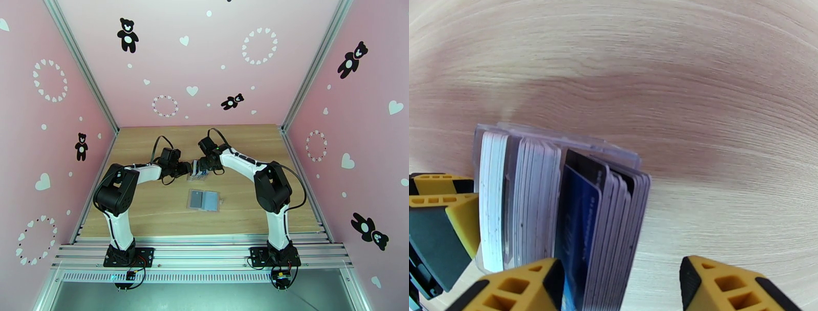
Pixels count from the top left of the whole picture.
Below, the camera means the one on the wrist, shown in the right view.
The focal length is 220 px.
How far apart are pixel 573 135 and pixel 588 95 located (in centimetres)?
3.0

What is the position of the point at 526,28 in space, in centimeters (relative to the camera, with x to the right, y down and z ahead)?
(-7.6, -10.9, 15.2)

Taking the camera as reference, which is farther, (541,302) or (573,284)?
(573,284)

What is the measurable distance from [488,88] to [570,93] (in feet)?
0.26

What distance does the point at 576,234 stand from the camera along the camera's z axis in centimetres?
8.6

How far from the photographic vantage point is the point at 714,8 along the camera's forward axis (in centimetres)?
13.3

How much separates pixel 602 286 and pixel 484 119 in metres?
0.16

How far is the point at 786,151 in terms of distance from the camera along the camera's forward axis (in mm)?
134

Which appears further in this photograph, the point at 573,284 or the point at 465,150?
the point at 465,150

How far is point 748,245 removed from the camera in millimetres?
141

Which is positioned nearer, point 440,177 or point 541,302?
point 541,302

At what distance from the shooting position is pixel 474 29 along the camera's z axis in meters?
0.16

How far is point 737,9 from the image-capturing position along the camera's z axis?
0.13 meters

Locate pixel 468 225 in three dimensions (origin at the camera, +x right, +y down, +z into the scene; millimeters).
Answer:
(-85, 40, 101)

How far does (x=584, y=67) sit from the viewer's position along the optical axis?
0.15 m

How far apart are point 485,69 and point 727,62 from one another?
201mm

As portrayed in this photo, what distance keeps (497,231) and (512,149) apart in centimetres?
4.6

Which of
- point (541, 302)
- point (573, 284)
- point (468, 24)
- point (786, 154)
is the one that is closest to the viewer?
point (541, 302)

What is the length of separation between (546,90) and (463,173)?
11.1 centimetres

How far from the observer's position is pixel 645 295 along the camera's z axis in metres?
0.15

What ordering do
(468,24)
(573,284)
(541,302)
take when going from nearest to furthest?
(541,302) → (573,284) → (468,24)

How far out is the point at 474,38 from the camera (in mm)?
159

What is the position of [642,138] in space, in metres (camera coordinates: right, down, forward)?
(0.020, -0.011, 0.147)
